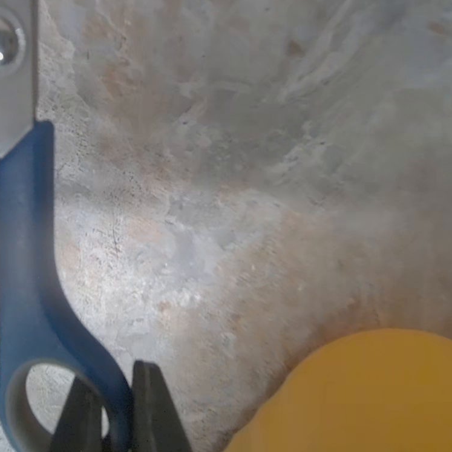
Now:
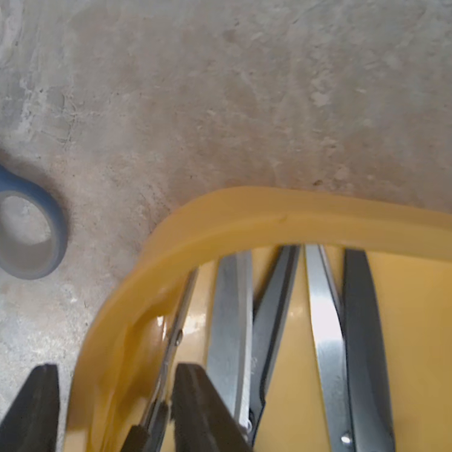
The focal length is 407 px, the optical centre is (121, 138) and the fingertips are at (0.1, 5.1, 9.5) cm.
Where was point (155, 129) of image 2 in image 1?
[413, 237]
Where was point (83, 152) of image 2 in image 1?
[326, 223]
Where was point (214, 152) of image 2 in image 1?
out of view
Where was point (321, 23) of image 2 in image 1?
out of view
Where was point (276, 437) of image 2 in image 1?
out of view
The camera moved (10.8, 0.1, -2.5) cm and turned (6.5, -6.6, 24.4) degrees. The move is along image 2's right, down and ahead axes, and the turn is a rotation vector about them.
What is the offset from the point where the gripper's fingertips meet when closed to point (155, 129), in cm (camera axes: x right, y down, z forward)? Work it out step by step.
Same point in image 1: (413, 237)
Lens distortion: small
Corrected for the turn = (413, 237) rotated by (-6.5, 6.6, -24.4) degrees = (524, 141)
Disparity in x = 524 − 155 = 369 px
Pixels from centre = 524 − 121 = 403 px
Depth = (focal length × move right − pixels from centre × move ahead) / disparity = (407 × 10.8 − 403 × (-2.5)) / 369 = (4395.6 − (-1007.5)) / 369 = 5403.1 / 369 = 14.6 cm
Right of the camera = (x − centre x) × depth / focal length = (155 − 121) × 14.6 / 407 = 1.2 cm
Down from the camera = (y − centre y) × depth / focal length = (129 − 138) × 14.6 / 407 = -0.3 cm
Offset = (right, down, depth) − fingertips = (1.2, -0.3, 14.6) − (0.1, 5.1, 9.5) = (1.1, -5.4, 5.1) cm
Is that point where the fingertips would close? no
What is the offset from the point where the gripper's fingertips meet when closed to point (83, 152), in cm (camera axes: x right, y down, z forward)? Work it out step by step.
Same point in image 1: (326, 223)
Lens distortion: small
Corrected for the turn = (326, 223) rotated by (-6.5, 6.6, -24.4) degrees = (421, 166)
Disparity in x = 421 − 83 = 338 px
Pixels from centre = 421 − 121 = 300 px
Depth = (focal length × move right − pixels from centre × move ahead) / disparity = (407 × 10.8 − 300 × (-2.5)) / 338 = (4395.6 − (-750)) / 338 = 5145.6 / 338 = 15.2 cm
Right of the camera = (x − centre x) × depth / focal length = (83 − 121) × 15.2 / 407 = -1.4 cm
Down from the camera = (y − centre y) × depth / focal length = (152 − 138) × 15.2 / 407 = 0.5 cm
Offset = (right, down, depth) − fingertips = (-1.4, 0.5, 15.2) − (0.1, 5.1, 9.5) = (-1.5, -4.6, 5.7) cm
Is that point where the fingertips would close? no
